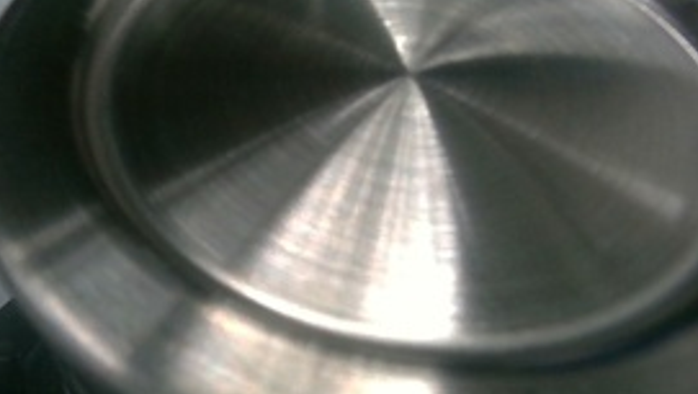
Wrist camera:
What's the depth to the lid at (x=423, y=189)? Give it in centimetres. approx. 5.8 centimetres
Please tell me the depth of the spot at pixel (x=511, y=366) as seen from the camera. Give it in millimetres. approx. 46 millimetres
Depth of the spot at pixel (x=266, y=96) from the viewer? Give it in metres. approx. 0.064 metres
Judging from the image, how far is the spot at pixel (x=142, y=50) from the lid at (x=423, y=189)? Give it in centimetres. approx. 3.6 centimetres
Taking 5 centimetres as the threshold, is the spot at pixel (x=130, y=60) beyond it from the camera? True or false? true
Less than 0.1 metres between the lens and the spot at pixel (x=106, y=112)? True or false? true
